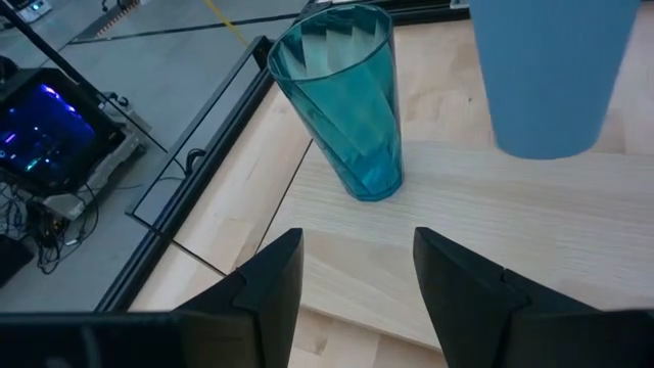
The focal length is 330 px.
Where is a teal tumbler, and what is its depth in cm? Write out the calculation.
Location: (332, 54)
Edges: (295, 108), (397, 100)
Size in pixels = √((397 − 295)² + (108 − 100)²) = 102 px
Real size ≈ 7.5 cm
Distance from the camera = focal length × real size ÷ size in pixels = 330 × 7.5 ÷ 102 = 24.3 cm
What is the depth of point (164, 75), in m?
2.764
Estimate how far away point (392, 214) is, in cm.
31.0
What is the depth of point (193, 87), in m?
2.476
